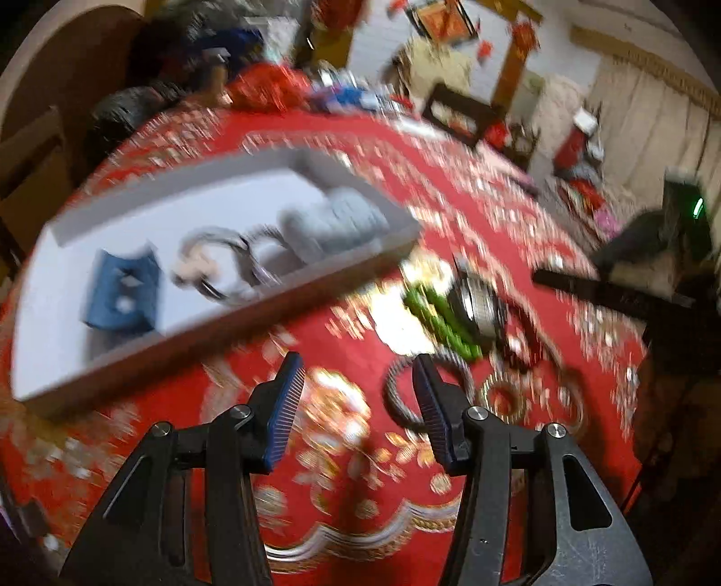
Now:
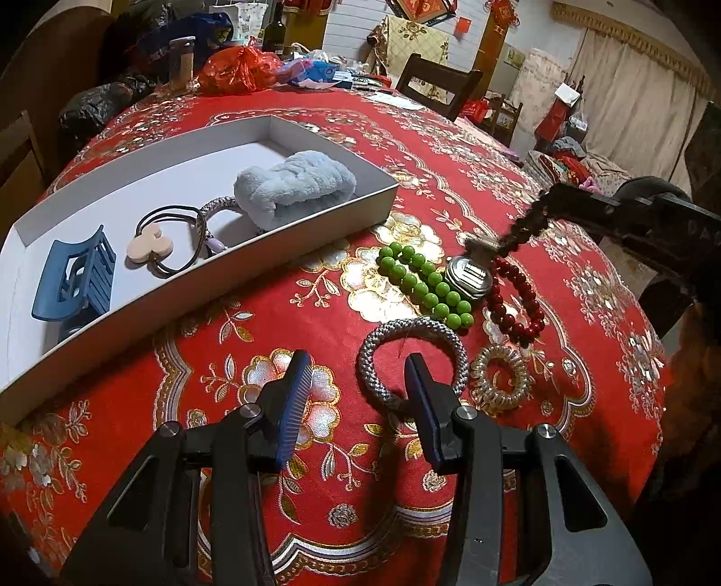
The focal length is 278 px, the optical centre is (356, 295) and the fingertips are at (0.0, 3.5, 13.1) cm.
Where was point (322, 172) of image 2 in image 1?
[360, 216]
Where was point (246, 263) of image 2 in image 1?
[291, 294]
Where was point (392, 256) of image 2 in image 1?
[414, 290]
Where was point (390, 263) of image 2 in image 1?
[412, 296]
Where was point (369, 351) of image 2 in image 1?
[394, 376]
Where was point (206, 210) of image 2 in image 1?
[250, 238]
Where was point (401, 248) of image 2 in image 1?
[422, 283]
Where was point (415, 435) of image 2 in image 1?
[428, 446]
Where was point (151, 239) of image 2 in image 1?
[199, 260]
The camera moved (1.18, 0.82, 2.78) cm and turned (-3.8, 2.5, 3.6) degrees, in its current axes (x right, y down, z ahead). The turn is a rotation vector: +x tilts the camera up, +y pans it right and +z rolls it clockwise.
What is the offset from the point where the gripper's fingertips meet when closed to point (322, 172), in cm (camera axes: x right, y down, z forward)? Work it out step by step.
Same point in image 1: (360, 216)
Lens distortion: too large to triangulate
Depth ≈ 17.3 cm
Right of the camera ≈ -2.3 cm
Down from the camera ≈ -8.2 cm
Offset = (right, down, depth) - fingertips = (-2.3, -8.2, 17.3) - (0.0, 3.5, 13.1) = (-2.3, -11.7, 4.2) cm
Between the fingers? no
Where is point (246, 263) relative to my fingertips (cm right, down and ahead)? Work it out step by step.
Same point in image 1: (291, 294)
Lens distortion: too large to triangulate
Depth ≈ 14.0 cm
Right of the camera ≈ -5.9 cm
Down from the camera ≈ -1.7 cm
Offset = (right, down, depth) - fingertips = (-5.9, -1.7, 14.0) - (0.0, 3.5, 13.1) = (-5.9, -5.2, 0.9) cm
Between the fingers? no
